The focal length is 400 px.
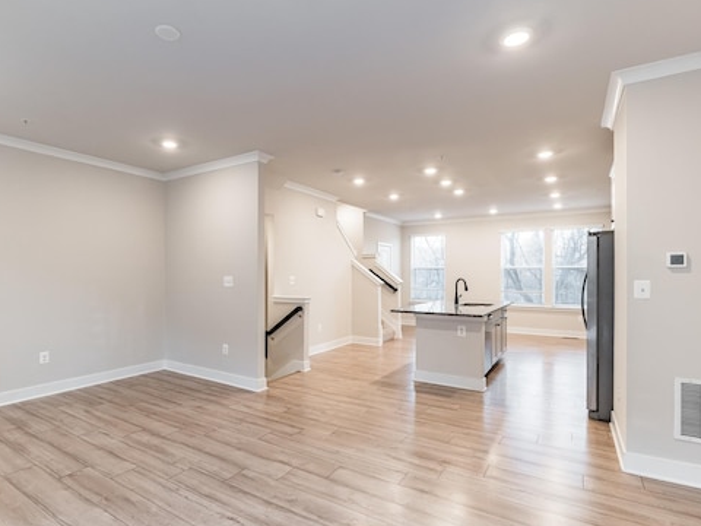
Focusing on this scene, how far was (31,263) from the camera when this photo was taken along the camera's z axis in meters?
3.95

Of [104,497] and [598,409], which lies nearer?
[104,497]

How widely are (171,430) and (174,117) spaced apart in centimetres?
276

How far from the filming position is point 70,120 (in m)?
3.38

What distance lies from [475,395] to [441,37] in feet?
12.1

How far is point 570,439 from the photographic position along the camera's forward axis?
351 cm

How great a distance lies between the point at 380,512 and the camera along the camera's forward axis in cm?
230

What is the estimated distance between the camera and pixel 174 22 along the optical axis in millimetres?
2082

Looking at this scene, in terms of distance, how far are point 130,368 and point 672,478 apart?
5363 millimetres

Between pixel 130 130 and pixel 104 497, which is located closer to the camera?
pixel 104 497

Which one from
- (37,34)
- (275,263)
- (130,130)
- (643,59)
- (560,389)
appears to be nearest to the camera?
(37,34)

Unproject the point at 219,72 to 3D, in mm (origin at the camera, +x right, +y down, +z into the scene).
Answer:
(-913, -1323, 2643)

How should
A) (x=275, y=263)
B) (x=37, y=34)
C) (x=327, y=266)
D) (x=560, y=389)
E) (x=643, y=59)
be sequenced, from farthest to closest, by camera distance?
(x=327, y=266) > (x=275, y=263) > (x=560, y=389) > (x=643, y=59) > (x=37, y=34)

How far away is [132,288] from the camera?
16.2ft

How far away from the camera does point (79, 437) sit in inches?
122

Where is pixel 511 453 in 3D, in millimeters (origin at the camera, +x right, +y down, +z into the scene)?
(1201, 1440, 3174)

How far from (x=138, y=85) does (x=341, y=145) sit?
210 cm

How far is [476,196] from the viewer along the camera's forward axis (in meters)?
7.33

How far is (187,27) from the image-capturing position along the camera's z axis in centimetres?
213

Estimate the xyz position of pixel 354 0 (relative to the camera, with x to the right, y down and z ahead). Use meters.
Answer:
(0.01, -1.33, 1.99)

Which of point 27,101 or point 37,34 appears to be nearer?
point 37,34

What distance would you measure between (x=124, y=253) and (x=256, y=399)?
8.40 feet

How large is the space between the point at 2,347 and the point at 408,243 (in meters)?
8.88
